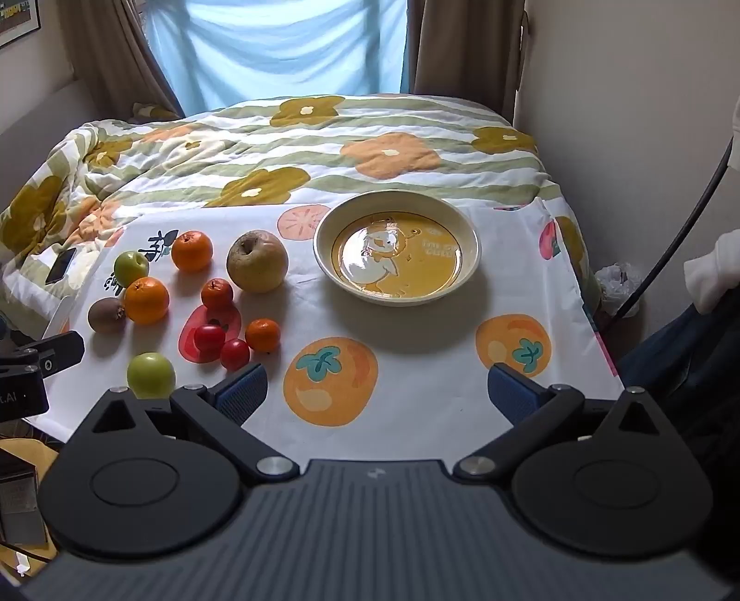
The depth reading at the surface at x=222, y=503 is 4.3 centimeters.
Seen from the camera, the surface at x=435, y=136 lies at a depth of 103.9 centimeters.
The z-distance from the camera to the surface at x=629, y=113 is 65.2 centimeters.
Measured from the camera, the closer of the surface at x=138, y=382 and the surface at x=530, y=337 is the surface at x=138, y=382.
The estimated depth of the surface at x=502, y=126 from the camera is 112.7 centimeters.
